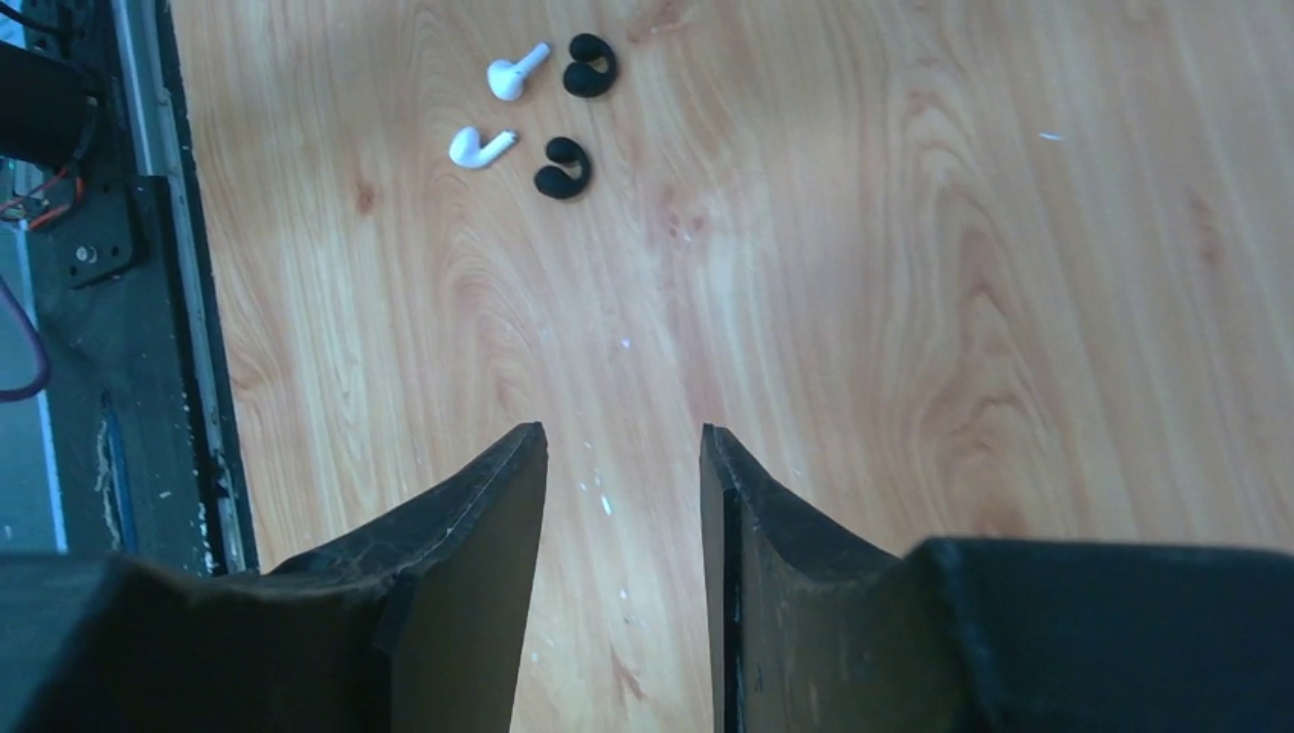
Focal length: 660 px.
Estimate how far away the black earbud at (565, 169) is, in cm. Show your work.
True size: about 2.6 cm
Edges: (555, 197), (575, 143)
Size in pixels = sqrt((575 - 555)^2 + (197 - 143)^2) = 58 px
Depth = focal length * true size / size in pixels = 660 * 2.6 / 58 = 29.6 cm
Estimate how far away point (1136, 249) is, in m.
0.22
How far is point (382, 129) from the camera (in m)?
0.33
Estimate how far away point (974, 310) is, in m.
0.24
